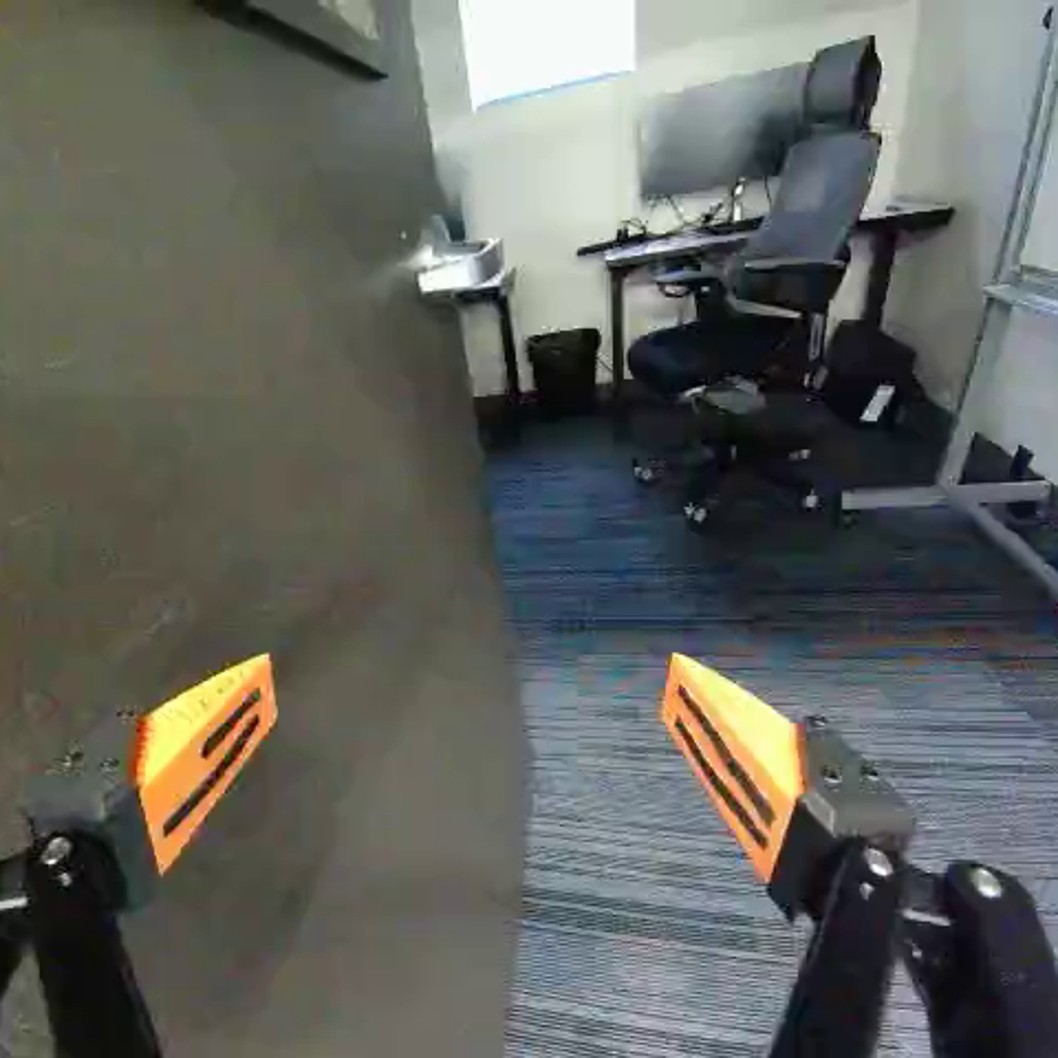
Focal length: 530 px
[request] Teleop here, how wide is the waste bin so I can set the jaws? Answer in a sentence.
[reply] That'd be about 0.3 m.
[request] Which is farther away in this picture, the waste bin or the whiteboard stand? Answer in a sentence.
[reply] The waste bin is more distant.
[request] Which is farther out, the office chair or the desk? Answer in a sentence.
[reply] The more distant is the desk.
